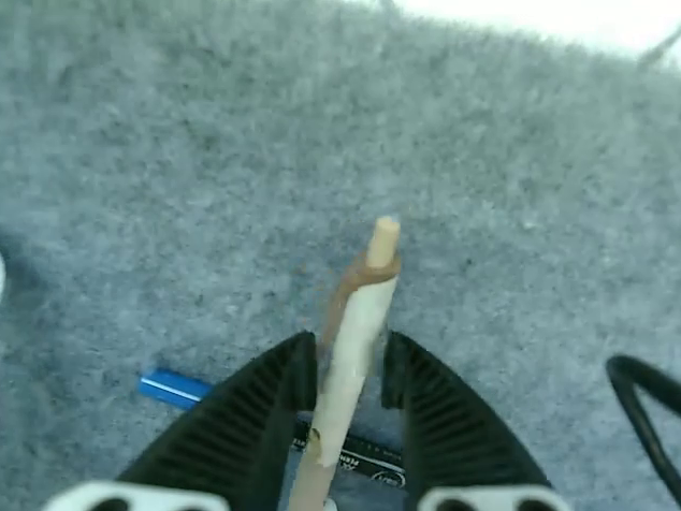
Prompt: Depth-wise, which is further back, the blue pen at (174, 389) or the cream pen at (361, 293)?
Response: the blue pen

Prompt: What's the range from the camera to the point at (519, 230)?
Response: That's 12.9 centimeters.

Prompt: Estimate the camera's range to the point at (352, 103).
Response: It's about 12.1 centimeters away.

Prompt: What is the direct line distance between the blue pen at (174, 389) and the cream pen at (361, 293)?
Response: Somewhere around 7.1 centimeters.

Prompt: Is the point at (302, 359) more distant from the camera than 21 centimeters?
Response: no

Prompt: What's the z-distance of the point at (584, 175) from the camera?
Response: Maybe 12.4 centimeters.

